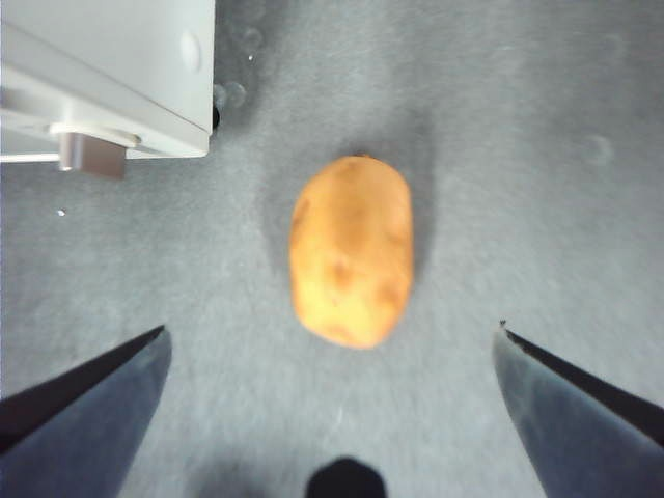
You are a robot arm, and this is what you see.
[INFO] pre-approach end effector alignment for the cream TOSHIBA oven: Left: 85 mm / up: 70 mm.
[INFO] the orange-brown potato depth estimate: 218 mm.
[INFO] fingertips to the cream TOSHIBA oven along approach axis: 67 mm.
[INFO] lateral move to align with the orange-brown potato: Right: 6 mm.
